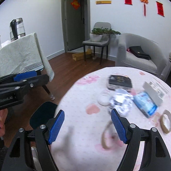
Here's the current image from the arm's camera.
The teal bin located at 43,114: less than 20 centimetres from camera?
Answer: no
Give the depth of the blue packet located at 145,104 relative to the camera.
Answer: 15.0 centimetres
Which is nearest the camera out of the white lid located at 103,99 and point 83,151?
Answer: point 83,151
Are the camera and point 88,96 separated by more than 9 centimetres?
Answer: yes
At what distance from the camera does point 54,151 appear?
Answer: 10.3 centimetres
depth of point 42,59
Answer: 52.5 centimetres
